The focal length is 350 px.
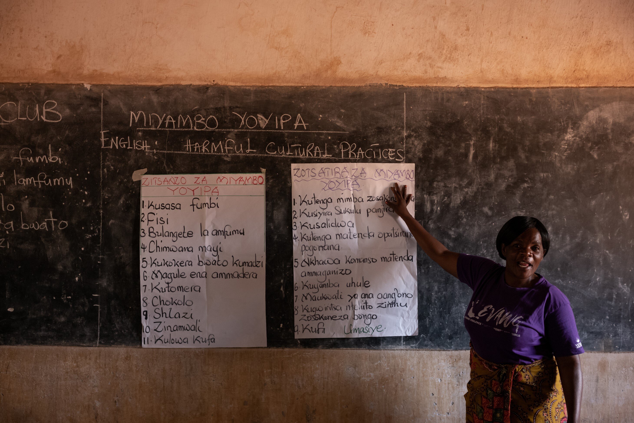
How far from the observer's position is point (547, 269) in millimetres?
2574

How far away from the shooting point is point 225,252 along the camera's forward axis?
2.55 m

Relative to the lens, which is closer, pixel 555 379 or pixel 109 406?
pixel 555 379

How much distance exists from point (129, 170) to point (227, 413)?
6.36 ft

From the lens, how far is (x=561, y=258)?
2.58 m

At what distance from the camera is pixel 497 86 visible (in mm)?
2582

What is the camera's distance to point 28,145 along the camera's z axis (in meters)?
2.56

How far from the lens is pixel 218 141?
8.38 feet

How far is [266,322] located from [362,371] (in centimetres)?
80

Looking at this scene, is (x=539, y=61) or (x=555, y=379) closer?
(x=555, y=379)

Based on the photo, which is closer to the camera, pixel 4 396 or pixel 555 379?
pixel 555 379

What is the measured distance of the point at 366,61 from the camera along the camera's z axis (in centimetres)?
258

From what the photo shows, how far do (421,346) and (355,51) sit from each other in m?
2.26

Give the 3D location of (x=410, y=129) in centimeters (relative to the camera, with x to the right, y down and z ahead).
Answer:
(69, -61, 257)

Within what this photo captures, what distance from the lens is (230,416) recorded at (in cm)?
257

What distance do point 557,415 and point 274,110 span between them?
100 inches

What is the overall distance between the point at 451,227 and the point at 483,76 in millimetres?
1149

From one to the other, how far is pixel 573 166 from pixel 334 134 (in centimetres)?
180

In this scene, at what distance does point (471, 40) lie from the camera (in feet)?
8.50

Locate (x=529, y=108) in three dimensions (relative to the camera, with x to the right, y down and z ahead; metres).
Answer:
(1.58, -0.76, 2.57)

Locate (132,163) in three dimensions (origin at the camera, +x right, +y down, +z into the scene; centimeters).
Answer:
(-136, -35, 255)
